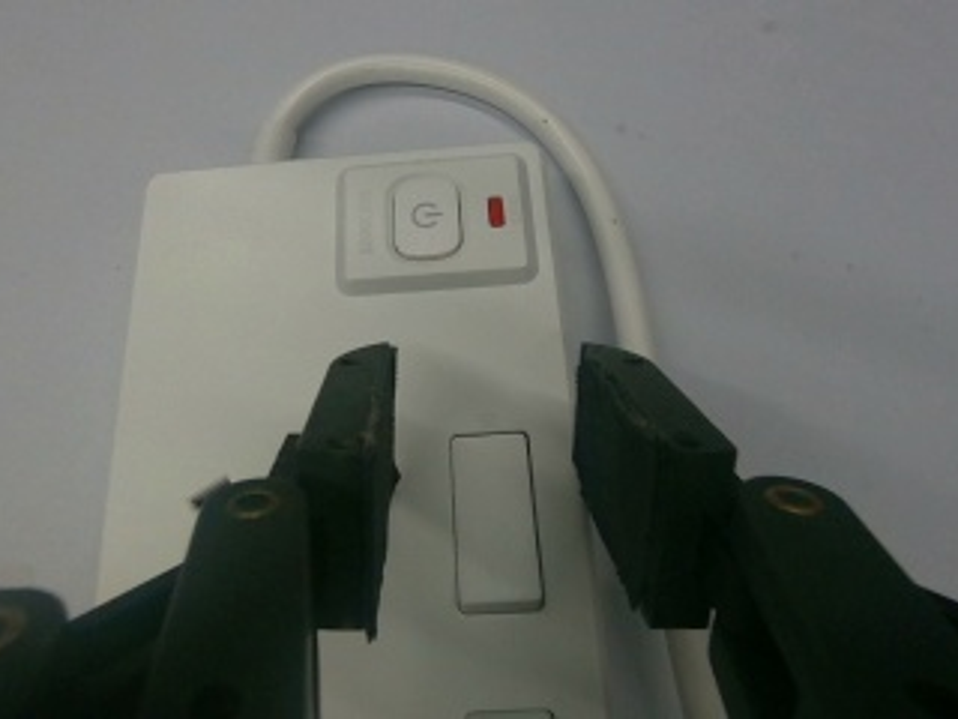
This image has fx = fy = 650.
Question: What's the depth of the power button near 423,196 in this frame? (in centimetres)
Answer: 13 cm

